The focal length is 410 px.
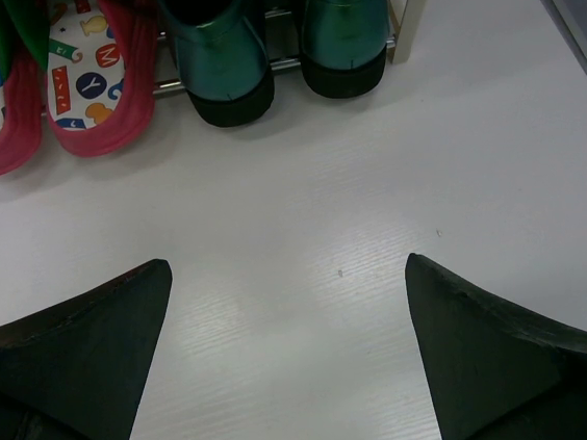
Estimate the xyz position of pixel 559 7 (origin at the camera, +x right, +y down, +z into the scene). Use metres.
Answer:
(0.271, -0.217, 0.407)

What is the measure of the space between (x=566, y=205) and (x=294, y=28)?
0.301 m

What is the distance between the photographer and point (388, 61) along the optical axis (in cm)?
39.4

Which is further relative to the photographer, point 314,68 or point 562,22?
point 562,22

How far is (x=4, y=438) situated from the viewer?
7.0 cm

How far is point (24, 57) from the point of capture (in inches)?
13.83

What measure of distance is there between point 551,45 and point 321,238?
0.968 feet

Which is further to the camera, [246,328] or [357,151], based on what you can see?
[357,151]

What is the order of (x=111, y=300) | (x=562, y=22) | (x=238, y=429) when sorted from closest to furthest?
1. (x=111, y=300)
2. (x=238, y=429)
3. (x=562, y=22)

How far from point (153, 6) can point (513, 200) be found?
365 millimetres

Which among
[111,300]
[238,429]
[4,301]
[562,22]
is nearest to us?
[111,300]

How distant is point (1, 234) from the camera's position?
37.6 centimetres

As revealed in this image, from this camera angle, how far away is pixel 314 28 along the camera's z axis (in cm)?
29.4

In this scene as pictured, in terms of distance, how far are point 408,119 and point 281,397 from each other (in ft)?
0.874

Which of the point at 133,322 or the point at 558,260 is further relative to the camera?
the point at 558,260

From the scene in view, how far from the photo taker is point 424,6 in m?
0.324

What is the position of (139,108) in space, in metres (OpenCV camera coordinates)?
(-0.125, -0.091, 0.335)

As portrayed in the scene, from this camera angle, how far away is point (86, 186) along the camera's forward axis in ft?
1.253

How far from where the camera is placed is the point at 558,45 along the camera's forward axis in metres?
0.388

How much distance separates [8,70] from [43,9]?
6.2 centimetres

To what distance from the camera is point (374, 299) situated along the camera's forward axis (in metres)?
0.340

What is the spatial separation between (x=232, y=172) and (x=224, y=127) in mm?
46

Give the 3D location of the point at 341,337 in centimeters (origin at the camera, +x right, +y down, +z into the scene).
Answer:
(3.9, 9.5, 33.4)
